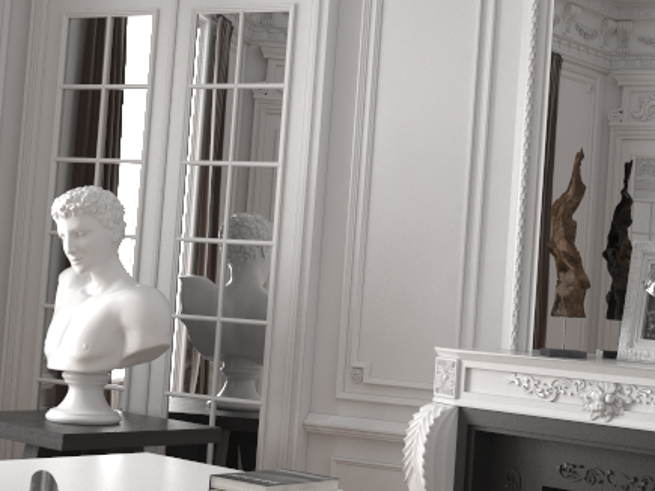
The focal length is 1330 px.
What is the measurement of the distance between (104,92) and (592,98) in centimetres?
230

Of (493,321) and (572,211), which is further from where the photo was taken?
(493,321)

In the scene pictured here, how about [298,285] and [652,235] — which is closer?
[652,235]

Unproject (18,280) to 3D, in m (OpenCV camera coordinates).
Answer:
(-1.40, 0.16, 6.19)

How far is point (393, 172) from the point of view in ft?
17.8

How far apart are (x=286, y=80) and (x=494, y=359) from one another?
1650mm

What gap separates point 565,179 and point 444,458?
44.8 inches

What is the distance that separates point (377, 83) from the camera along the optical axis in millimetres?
5487

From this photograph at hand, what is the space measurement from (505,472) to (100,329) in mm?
1630

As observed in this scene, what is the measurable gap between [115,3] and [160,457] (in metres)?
2.51

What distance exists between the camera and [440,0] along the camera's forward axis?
17.6 ft

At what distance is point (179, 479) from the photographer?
3859mm

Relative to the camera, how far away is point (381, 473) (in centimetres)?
536

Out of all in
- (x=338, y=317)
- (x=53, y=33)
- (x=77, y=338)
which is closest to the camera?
(x=77, y=338)

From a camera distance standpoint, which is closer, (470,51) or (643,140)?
(643,140)

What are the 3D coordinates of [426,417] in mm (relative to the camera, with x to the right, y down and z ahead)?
(357, 617, 4752)

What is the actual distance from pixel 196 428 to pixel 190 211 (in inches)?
40.1

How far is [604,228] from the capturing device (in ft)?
15.8

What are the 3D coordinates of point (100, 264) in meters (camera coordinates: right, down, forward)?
(-0.88, 0.07, 5.24)

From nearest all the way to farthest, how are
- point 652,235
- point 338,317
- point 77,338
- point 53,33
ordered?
point 652,235 < point 77,338 < point 338,317 < point 53,33

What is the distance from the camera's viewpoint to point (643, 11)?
188 inches

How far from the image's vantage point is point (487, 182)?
17.2 feet

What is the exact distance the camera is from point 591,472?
4480 millimetres
